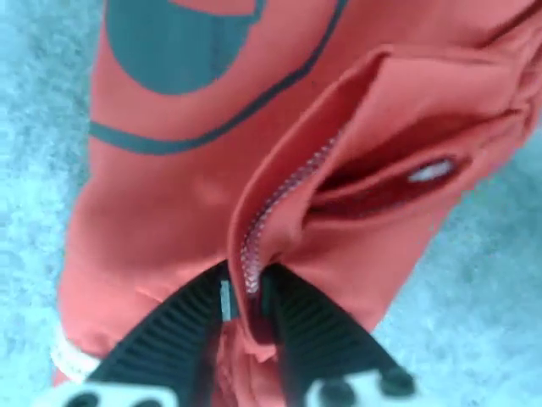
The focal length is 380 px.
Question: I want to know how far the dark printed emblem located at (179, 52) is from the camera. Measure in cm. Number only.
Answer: 10.3

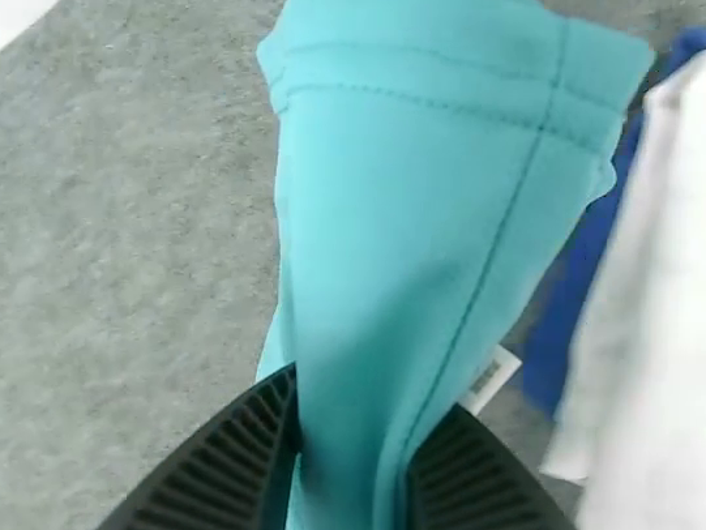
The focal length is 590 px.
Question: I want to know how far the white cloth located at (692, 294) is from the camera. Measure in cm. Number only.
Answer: 18.4

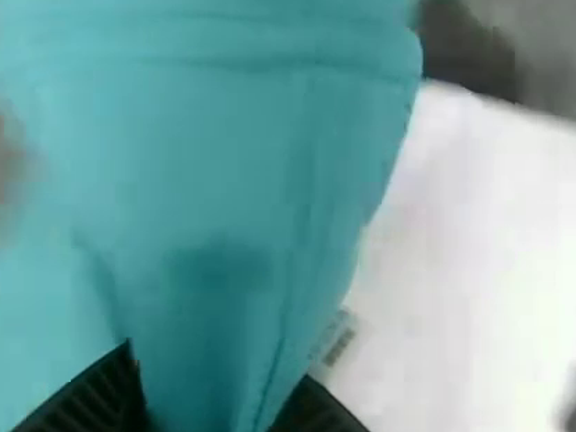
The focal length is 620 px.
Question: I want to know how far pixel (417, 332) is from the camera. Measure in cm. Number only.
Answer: 17.8

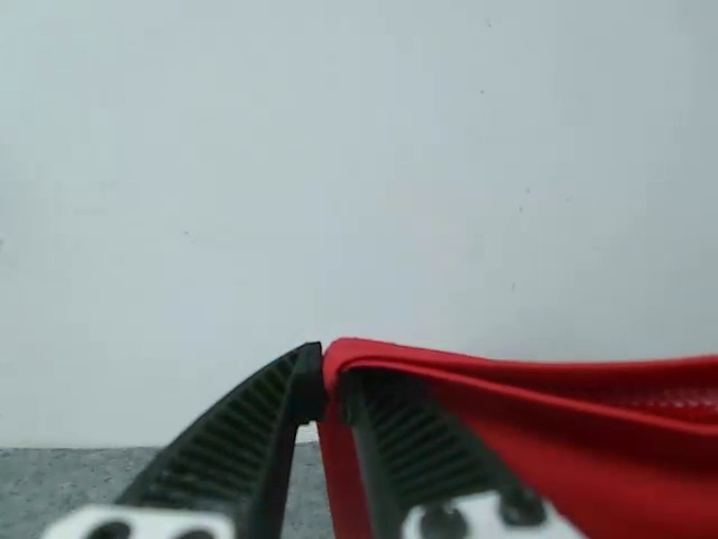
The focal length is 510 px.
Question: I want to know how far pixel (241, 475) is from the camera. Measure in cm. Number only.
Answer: 8.7

